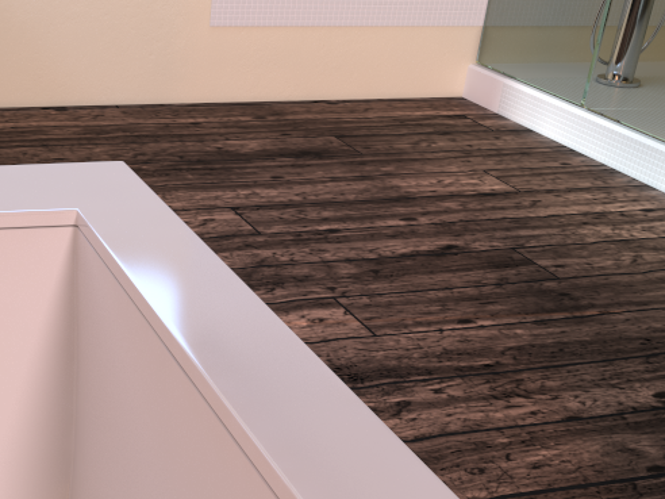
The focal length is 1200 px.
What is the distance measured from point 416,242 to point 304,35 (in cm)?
147

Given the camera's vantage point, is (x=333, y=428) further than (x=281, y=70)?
No

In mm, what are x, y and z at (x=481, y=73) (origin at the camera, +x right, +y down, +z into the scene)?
(541, -637, 4613)

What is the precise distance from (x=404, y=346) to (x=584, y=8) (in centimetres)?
200

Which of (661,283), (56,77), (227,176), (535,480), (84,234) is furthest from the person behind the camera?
(56,77)

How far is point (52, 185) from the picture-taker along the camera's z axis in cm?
114

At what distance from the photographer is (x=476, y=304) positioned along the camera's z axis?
2.75 m

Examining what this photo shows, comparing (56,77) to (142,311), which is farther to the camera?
(56,77)

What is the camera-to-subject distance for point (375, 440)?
2.42 ft

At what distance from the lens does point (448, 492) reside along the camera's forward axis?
0.69 meters

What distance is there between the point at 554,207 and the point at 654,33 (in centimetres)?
70

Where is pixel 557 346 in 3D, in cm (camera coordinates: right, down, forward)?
(47, 21, 258)

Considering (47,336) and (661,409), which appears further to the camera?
(661,409)

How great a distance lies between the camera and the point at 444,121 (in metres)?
4.35

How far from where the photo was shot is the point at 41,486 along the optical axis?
44.0 inches

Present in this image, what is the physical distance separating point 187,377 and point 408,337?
174 cm

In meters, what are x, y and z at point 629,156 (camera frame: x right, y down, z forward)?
(0.91, -0.28, 3.90)

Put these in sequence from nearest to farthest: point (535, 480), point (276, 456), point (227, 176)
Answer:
point (276, 456) < point (535, 480) < point (227, 176)

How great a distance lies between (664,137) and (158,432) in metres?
3.14

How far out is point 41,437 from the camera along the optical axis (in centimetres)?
111

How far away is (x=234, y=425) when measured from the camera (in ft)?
2.45

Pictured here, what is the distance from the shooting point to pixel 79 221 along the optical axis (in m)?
1.08

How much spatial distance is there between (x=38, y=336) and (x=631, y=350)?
176cm
